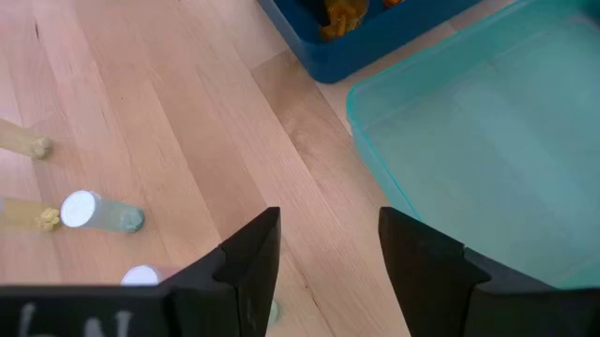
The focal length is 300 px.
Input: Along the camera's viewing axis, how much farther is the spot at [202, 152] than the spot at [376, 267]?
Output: Estimated 4.7 centimeters.
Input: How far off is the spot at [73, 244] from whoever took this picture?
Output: I'd estimate 26.3 centimeters.
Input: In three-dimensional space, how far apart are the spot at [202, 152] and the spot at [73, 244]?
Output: Roughly 13.8 centimeters.
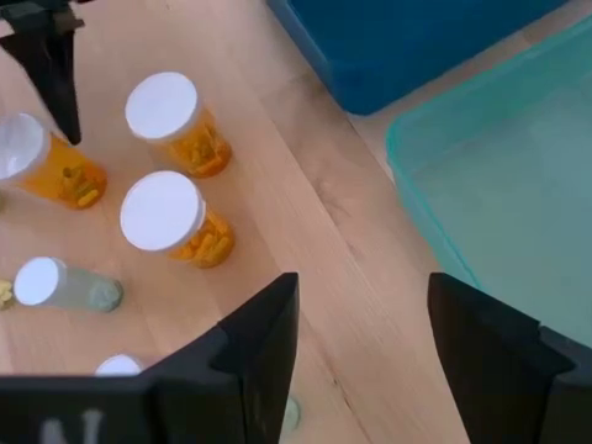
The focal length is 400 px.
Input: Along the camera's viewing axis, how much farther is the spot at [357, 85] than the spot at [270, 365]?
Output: Estimated 16.5 centimeters.
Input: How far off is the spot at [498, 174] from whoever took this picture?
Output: I'd estimate 24.4 centimeters.
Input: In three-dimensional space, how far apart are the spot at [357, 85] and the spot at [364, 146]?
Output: Roughly 4.4 centimeters.
